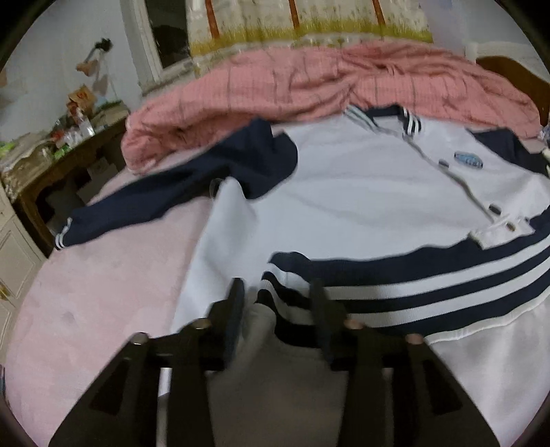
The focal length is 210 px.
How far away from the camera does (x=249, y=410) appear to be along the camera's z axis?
7.7 centimetres

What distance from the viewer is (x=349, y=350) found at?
66mm

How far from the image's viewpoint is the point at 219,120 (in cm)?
44.2

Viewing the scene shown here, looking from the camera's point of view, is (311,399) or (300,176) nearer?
(311,399)

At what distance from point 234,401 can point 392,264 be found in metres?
0.131

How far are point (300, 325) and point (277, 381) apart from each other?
0.036 metres

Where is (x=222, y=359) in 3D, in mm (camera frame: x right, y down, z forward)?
(-18, 46, 64)

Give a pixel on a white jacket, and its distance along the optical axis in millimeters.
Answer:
(344, 193), 206 millimeters

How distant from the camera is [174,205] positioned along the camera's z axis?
0.262 meters

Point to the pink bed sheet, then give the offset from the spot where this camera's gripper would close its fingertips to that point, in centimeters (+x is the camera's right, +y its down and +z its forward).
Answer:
(103, 309), offset (-17.2, 4.7, 2.0)

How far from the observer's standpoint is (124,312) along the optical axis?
14.6cm

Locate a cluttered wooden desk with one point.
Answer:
(52, 155)

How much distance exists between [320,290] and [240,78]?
1.611 feet

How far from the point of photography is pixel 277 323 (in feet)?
0.380

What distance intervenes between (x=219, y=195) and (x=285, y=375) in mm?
153

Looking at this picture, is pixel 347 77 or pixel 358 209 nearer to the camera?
pixel 358 209

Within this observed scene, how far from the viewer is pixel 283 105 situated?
43.4cm

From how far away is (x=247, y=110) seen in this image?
0.417 metres

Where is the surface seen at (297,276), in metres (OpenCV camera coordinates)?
(0.016, 0.032, 0.139)
